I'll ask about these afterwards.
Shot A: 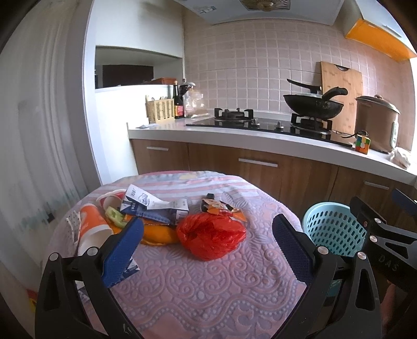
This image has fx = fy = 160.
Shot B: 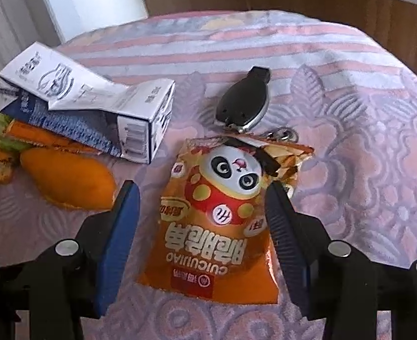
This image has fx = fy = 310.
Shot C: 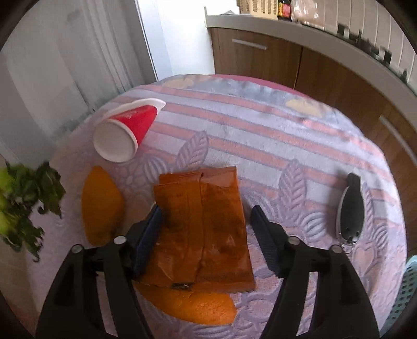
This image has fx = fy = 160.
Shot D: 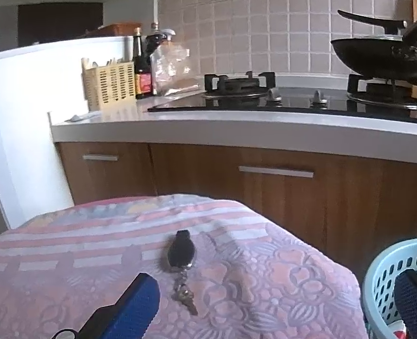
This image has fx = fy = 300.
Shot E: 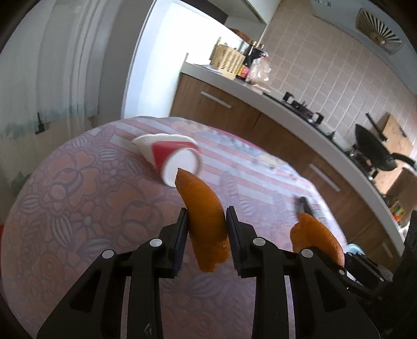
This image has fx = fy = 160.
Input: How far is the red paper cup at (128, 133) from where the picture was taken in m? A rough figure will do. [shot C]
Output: 0.13
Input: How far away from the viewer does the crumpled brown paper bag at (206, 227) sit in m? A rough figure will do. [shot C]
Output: 0.10
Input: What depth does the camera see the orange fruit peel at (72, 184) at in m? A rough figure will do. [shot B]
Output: 0.18
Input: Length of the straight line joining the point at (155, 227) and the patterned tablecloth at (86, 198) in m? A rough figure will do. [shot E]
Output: 0.08
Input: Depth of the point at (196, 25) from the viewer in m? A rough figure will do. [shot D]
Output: 1.12
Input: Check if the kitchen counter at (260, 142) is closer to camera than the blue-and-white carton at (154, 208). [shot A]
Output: no
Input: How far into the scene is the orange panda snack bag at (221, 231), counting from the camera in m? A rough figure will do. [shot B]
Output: 0.16
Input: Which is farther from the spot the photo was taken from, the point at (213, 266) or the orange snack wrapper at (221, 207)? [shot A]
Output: orange snack wrapper at (221, 207)
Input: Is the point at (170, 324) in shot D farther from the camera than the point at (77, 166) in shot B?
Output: yes
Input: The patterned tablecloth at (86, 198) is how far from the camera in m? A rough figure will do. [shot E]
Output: 0.13
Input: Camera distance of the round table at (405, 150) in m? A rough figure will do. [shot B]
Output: 0.17
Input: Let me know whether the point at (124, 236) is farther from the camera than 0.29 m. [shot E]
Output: no
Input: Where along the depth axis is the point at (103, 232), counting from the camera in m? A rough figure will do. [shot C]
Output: 0.10
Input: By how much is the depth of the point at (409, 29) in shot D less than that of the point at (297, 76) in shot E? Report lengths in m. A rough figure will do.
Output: 0.39
